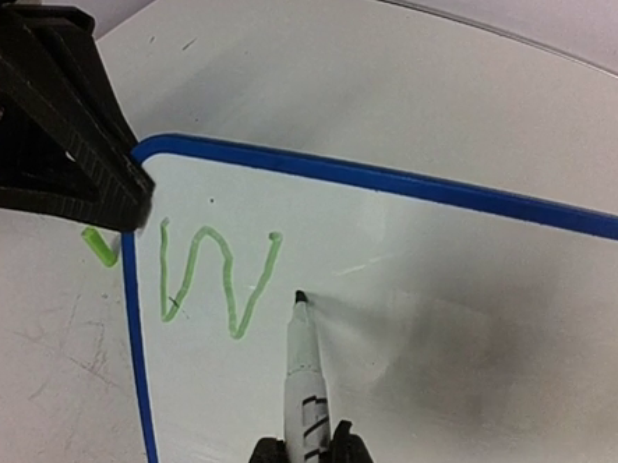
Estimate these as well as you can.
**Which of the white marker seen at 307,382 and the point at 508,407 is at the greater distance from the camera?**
the point at 508,407

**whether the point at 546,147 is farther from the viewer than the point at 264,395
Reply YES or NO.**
YES

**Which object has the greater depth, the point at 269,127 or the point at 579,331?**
the point at 269,127

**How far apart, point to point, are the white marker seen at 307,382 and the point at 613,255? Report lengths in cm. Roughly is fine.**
8 cm

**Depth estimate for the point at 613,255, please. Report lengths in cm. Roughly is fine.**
11 cm

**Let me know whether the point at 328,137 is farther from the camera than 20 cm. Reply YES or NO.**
YES

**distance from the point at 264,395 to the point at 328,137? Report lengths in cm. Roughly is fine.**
29 cm

